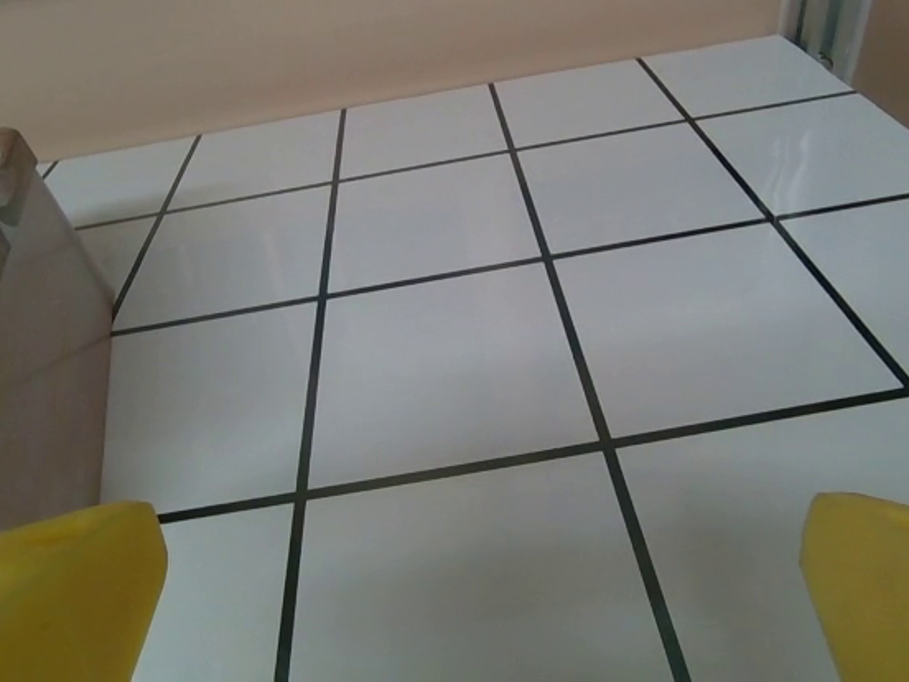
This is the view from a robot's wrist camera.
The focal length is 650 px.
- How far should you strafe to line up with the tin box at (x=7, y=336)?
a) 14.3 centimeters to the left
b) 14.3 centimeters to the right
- a)
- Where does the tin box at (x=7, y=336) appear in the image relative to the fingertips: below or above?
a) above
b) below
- a)
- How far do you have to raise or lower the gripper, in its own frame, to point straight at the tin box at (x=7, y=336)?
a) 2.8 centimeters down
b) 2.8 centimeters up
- a)
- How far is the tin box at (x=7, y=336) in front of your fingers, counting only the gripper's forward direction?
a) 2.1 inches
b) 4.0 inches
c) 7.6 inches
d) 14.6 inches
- b)
